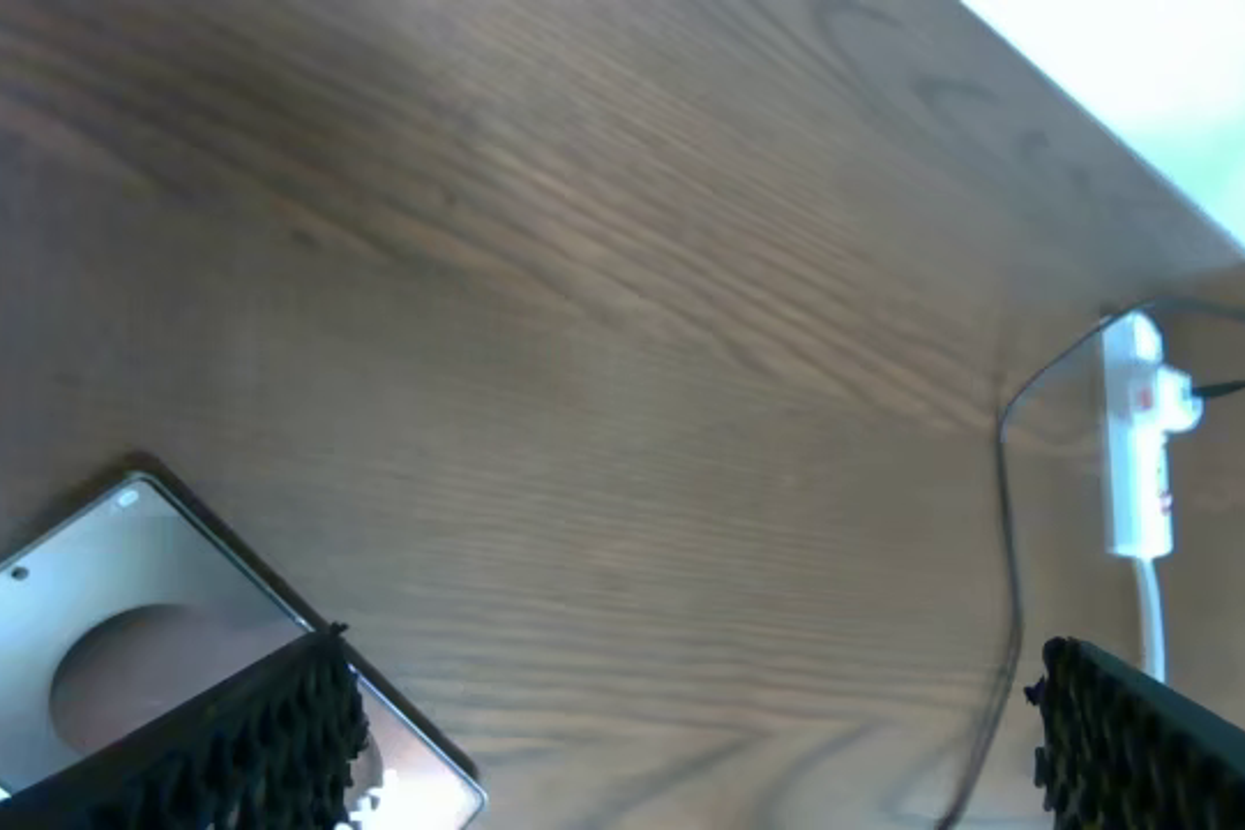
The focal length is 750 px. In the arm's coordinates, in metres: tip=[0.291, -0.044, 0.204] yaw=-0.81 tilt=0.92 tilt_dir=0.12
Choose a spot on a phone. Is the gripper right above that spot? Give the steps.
Phone: at (137, 607)
Going straight down, the gripper lands at: (332, 619)
Error right in the picture ≈ -0.055 m
Error up in the picture ≈ 0.004 m
Picture right, in the arm's axes = (cos(yaw), sin(yaw)) = (cos(-0.81), sin(-0.81)) = (0.689, -0.724)
Picture up, in the arm's axes = (-sin(yaw), cos(yaw)) = (0.724, 0.689)
Move = error right * picture right + error up * picture up = -0.055 * (0.689, -0.724) + 0.004 * (0.724, 0.689) = (-0.035, 0.043) m
New position = tip + move = (0.291, -0.044) + (-0.035, 0.043) = (0.256, -0.001) m
Length of the move = sqrt((-0.035)^2 + 0.043^2) = 0.055 m
Lined up (within 0.02 m)? 0.055 >= 0.02, so no
